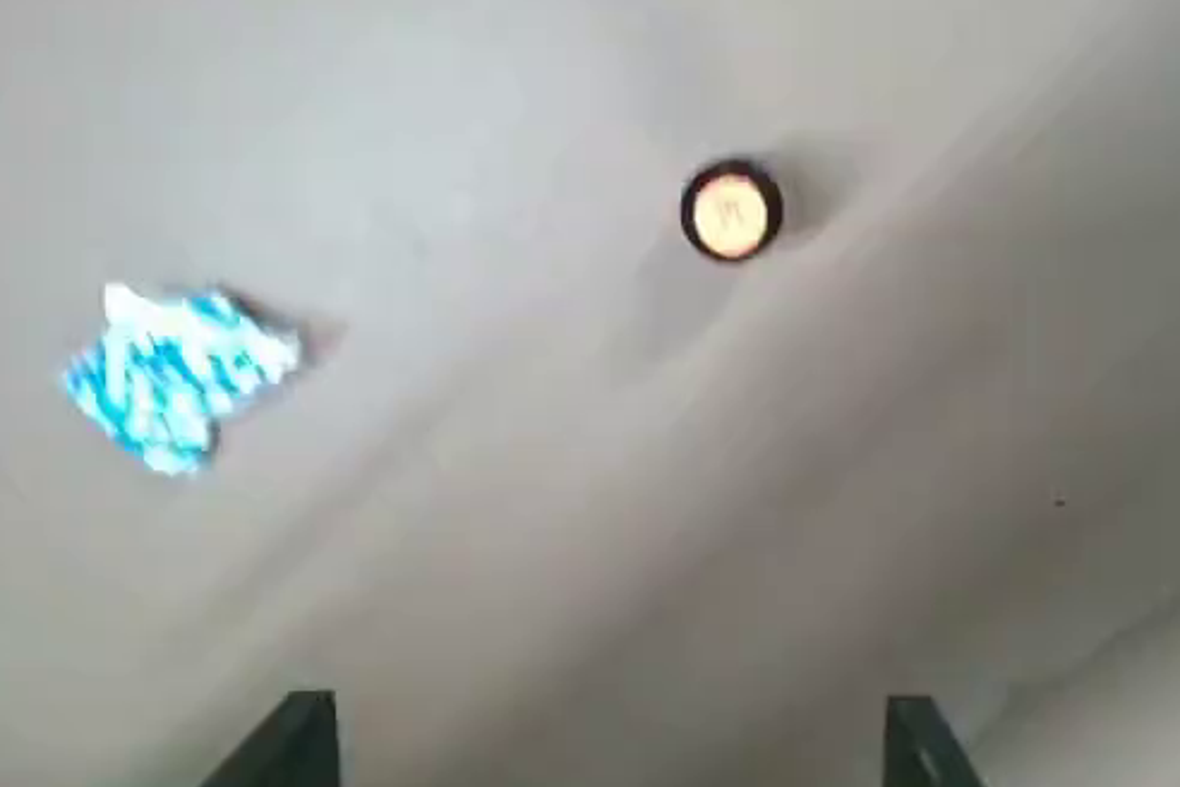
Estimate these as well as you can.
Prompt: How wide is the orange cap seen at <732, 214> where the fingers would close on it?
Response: ~0.044m

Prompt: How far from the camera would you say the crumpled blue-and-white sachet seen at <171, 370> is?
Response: ~0.496m

